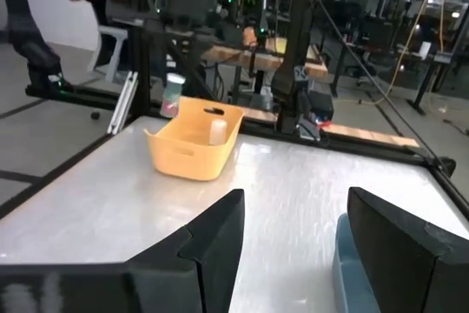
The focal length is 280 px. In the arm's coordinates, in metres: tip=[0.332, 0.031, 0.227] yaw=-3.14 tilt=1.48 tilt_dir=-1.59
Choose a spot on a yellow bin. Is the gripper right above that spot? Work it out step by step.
Yellow bin: pixel (185, 157)
Spot straight below the gripper: below the picture
Gap right in the picture ≈ -0.130 m
Gap up in the picture ≈ 0.323 m
Picture right, in the arm's axes = (cos(yaw), sin(yaw)) = (cos(-3.14), sin(-3.14)) = (-1.000, -0.002)
Picture up, in the arm's axes = (-sin(yaw), cos(yaw)) = (0.002, -1.000)
Move = gap right × picture right + gap up × picture up = -0.130 × (-1.000, -0.002) + 0.323 × (0.002, -1.000) = (0.131, -0.323) m
Goal = tip + move = (0.332, 0.031) + (0.131, -0.323) = (0.463, -0.292) m
Length of the move = √(0.131² + (-0.323)²) = 0.349 m
Lined up (within 0.02 m)? 0.349 ≥ 0.02, so no
